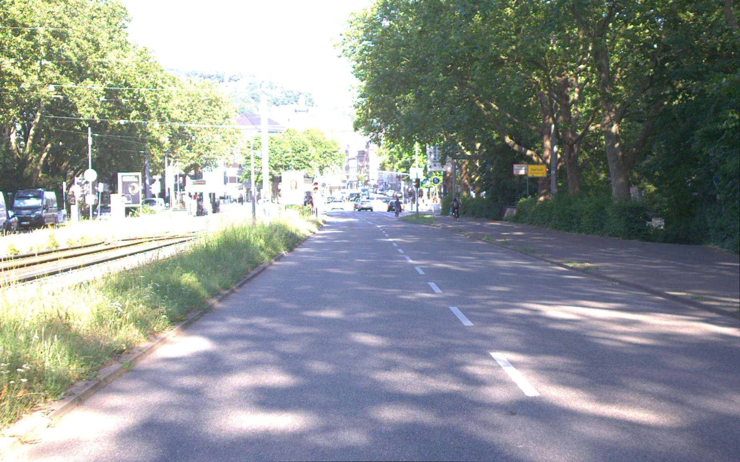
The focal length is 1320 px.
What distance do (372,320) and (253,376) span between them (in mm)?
5393

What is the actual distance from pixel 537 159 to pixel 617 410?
66907 mm

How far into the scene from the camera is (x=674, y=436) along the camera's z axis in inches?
338

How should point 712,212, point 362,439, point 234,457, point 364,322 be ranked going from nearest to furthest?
point 234,457, point 362,439, point 364,322, point 712,212

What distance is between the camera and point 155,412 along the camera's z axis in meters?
9.43

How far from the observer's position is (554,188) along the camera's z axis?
71.9 metres

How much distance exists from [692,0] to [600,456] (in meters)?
37.1

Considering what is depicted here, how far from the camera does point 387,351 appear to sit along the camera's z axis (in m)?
13.3

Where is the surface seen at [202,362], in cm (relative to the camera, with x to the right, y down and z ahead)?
(-155, 127, 1244)

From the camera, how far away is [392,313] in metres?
17.7

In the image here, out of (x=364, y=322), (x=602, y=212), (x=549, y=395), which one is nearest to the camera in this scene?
(x=549, y=395)

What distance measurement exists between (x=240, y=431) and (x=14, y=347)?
1.96 m

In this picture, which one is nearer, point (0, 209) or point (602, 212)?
point (602, 212)

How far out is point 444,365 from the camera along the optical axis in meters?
12.3

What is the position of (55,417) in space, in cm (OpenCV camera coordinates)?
(-209, 127, 884)

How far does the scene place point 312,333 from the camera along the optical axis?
15093mm

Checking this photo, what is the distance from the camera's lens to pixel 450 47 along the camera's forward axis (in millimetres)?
51276

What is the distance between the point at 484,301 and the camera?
19621mm

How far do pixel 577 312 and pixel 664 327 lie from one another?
7.21 feet

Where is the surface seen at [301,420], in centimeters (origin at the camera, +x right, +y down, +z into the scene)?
(-46, 135, 919)

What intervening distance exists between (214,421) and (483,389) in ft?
8.45

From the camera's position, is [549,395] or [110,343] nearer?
[549,395]

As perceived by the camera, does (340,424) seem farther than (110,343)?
No
